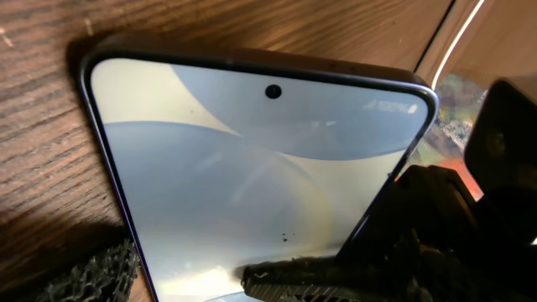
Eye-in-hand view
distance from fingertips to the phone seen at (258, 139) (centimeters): 4.4
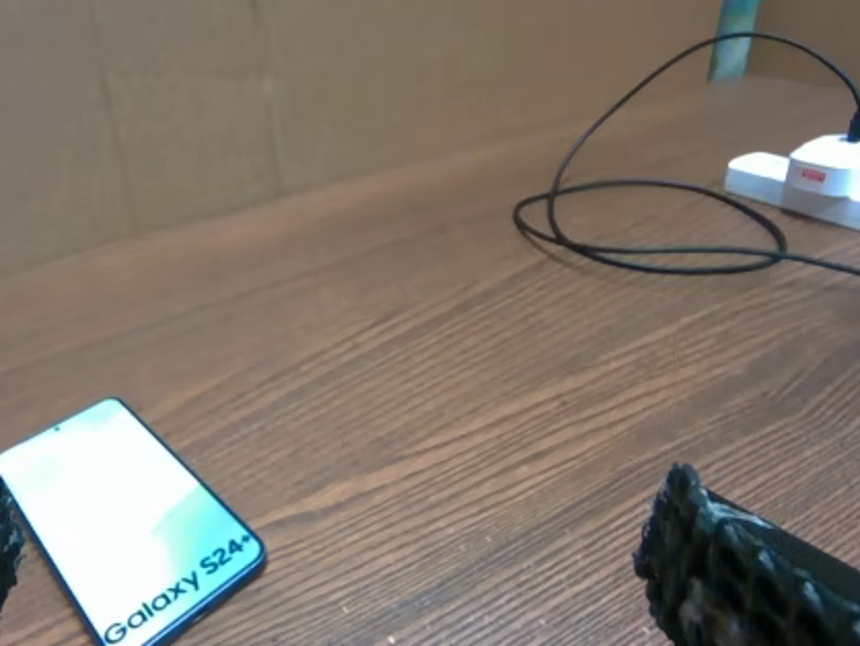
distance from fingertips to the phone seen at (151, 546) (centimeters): 22.6
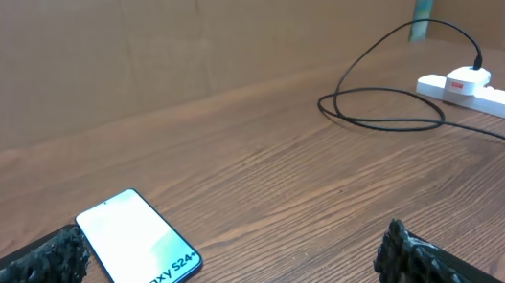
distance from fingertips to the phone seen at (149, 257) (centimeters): 22.6
